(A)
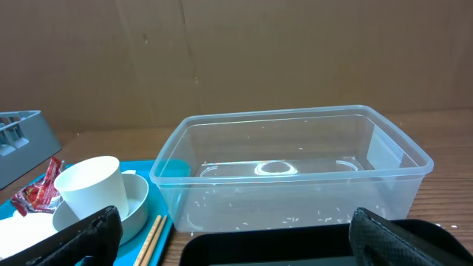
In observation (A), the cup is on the left.
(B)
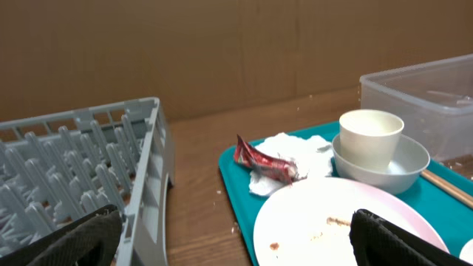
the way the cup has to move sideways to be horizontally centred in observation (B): left.
